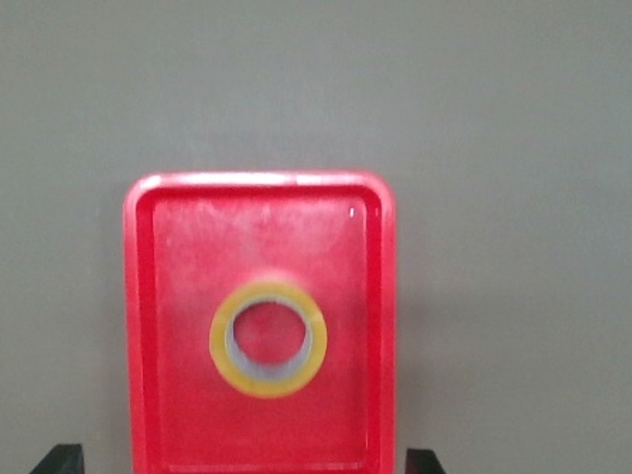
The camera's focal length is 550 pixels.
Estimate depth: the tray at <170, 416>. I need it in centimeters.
approx. 55.9 cm
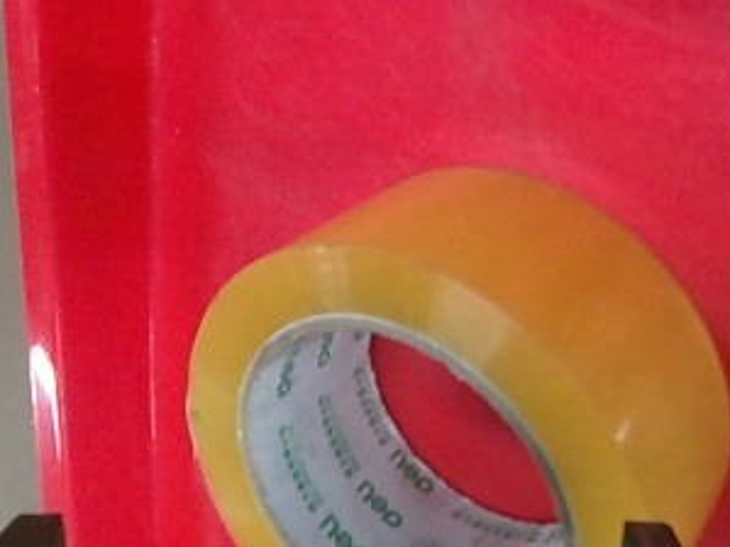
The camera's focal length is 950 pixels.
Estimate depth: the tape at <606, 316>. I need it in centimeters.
approx. 17.5 cm
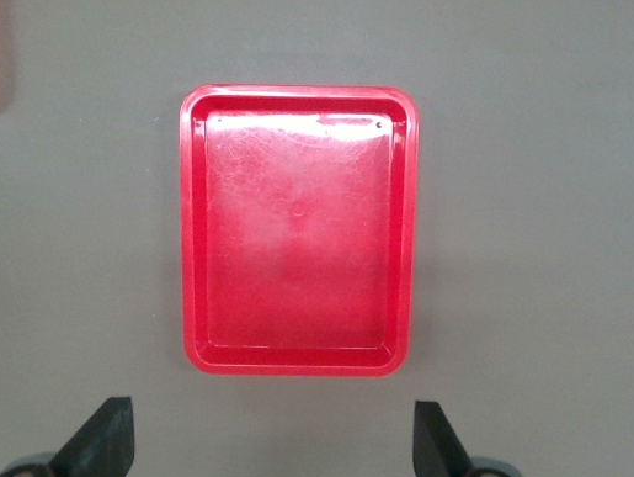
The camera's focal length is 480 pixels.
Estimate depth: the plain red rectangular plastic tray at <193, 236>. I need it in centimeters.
approx. 54.2 cm
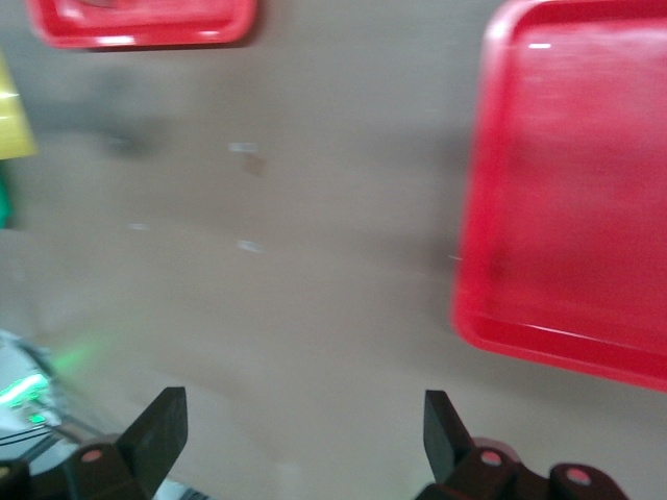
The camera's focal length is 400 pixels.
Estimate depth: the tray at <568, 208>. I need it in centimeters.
approx. 37.1 cm
